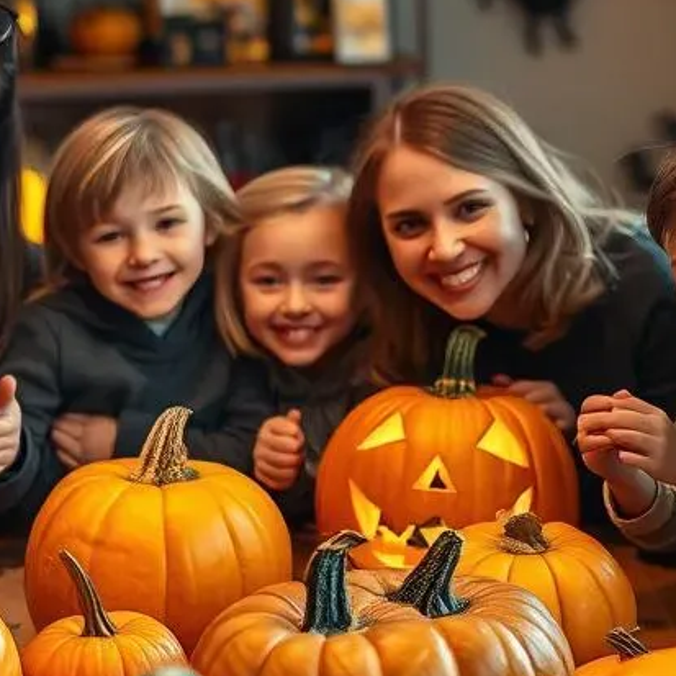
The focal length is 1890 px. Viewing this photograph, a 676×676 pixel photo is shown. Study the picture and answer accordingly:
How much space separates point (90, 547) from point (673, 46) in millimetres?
5368

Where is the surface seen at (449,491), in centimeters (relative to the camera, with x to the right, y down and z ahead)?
(12, 17, 204)

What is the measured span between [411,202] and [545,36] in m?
4.67

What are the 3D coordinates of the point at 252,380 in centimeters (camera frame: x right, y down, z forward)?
(-11, 6, 245)

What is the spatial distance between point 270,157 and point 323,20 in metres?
0.50

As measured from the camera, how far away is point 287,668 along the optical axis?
4.42 ft

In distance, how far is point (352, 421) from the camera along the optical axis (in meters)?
2.12

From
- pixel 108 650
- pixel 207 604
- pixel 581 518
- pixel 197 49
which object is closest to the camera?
pixel 108 650

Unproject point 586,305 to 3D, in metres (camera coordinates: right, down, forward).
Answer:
(0.31, -0.04, 2.36)

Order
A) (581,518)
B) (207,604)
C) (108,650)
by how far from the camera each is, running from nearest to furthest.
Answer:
1. (108,650)
2. (207,604)
3. (581,518)

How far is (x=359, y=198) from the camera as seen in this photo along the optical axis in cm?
236

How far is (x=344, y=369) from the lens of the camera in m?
2.43

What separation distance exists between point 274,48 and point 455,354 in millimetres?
4500

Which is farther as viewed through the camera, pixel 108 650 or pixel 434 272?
pixel 434 272

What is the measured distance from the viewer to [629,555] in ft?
7.00

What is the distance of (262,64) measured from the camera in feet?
20.7

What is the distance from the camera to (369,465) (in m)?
2.06

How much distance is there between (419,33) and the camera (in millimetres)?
6581

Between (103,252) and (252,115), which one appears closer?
(103,252)

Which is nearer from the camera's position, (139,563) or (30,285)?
(139,563)

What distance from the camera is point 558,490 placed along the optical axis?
2096mm

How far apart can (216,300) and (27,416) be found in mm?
291

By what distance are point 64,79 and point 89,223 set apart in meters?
3.84
